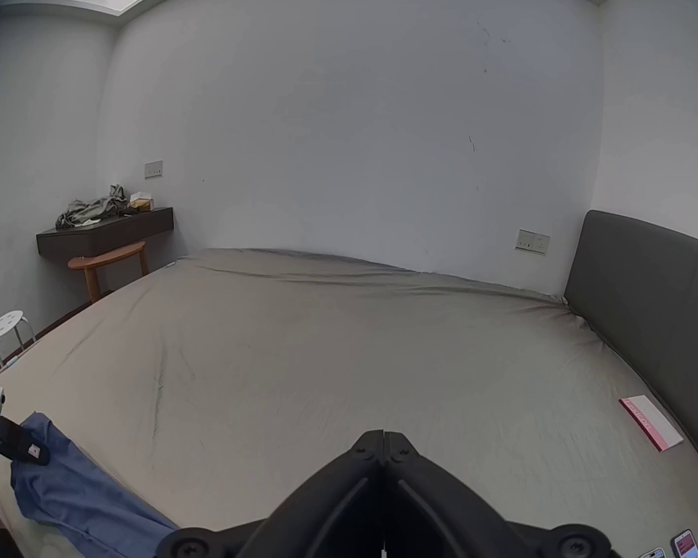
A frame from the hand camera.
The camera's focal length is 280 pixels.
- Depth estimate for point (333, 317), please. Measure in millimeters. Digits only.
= 829
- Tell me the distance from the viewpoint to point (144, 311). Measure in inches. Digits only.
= 30.5
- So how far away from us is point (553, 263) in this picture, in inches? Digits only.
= 46.7
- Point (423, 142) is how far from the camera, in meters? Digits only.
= 1.159
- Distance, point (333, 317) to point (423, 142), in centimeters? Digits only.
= 88.7
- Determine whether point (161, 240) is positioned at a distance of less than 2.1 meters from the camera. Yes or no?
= yes
